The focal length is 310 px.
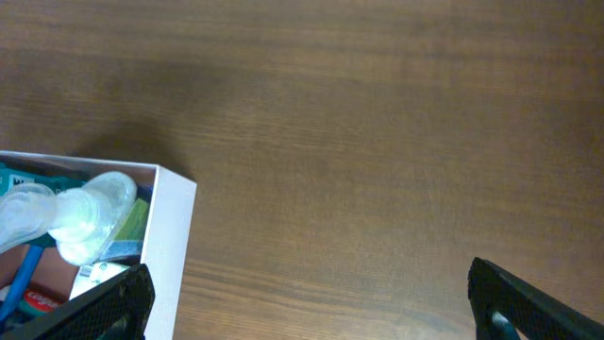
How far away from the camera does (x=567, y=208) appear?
338 millimetres

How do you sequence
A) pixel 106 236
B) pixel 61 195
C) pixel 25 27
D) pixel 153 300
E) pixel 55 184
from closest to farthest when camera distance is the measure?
pixel 153 300 → pixel 61 195 → pixel 106 236 → pixel 55 184 → pixel 25 27

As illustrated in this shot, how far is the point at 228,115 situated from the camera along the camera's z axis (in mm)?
379

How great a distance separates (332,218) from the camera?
1.134ft

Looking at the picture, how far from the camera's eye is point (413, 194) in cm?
34.8

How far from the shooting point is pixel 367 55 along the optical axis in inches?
15.36

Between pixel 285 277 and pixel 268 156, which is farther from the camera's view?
pixel 268 156

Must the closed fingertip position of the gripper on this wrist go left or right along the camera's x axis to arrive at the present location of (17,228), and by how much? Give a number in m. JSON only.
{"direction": "left", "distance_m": 0.174}

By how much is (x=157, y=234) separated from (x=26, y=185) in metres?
0.10

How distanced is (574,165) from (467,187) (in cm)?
12.6

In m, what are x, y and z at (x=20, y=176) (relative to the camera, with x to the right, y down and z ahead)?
(-0.255, 0.006, 0.277)

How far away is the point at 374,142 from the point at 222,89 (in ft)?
0.66

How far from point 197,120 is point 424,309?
336mm

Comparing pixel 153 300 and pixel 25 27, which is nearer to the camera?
pixel 153 300

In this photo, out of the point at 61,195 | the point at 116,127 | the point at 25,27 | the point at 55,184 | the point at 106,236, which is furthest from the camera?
the point at 25,27

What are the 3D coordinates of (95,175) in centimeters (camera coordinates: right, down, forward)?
(-22.1, 0.7, 33.0)

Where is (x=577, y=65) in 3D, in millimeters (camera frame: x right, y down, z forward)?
(343, -128, 375)

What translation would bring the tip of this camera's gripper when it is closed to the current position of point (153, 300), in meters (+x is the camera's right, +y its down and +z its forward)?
(-0.042, 0.003, -0.007)

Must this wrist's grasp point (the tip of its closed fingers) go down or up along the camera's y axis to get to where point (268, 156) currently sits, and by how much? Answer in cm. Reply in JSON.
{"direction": "up", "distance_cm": 5.0}

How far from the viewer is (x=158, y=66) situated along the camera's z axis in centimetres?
39.9

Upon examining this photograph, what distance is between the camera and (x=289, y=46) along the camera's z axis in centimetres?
39.7

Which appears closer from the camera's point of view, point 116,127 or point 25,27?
point 116,127

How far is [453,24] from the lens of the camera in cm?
39.5

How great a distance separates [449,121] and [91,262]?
1.292ft

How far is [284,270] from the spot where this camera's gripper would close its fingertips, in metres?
0.25

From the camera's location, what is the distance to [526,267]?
0.33 metres

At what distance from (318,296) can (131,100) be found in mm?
330
